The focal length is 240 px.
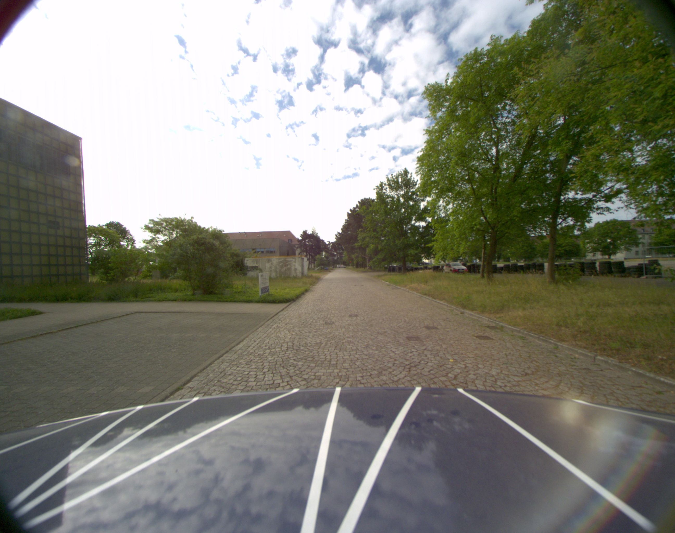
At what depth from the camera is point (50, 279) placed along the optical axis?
13.8 meters

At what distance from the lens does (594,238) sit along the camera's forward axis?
9.03m

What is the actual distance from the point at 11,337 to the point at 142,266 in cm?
775

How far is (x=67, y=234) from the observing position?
14.8m

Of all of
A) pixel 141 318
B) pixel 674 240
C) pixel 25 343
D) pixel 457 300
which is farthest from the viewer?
pixel 457 300

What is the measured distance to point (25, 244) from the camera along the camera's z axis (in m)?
12.8

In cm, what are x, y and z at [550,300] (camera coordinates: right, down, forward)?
(652, 98, 730)

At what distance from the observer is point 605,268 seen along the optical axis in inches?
701

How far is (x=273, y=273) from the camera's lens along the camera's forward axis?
82.2 ft

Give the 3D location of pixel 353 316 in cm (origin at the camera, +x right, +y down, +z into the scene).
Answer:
(48, 159, 791)

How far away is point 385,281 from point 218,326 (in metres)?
15.6

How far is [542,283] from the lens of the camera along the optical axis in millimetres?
9419

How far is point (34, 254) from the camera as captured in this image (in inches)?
518

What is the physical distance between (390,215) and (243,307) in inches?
756

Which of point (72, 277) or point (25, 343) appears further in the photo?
point (72, 277)

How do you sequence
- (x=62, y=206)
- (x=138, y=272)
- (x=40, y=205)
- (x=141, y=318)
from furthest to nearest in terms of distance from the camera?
(x=62, y=206), (x=40, y=205), (x=138, y=272), (x=141, y=318)

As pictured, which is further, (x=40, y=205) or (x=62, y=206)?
(x=62, y=206)

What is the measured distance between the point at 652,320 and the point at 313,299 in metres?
10.8

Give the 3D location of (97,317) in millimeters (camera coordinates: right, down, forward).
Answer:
(-7912, 1578, 7763)

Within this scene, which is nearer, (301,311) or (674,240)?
(674,240)

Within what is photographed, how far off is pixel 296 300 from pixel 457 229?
8.10 metres

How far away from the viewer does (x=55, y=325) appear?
674 cm

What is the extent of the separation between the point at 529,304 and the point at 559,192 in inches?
162
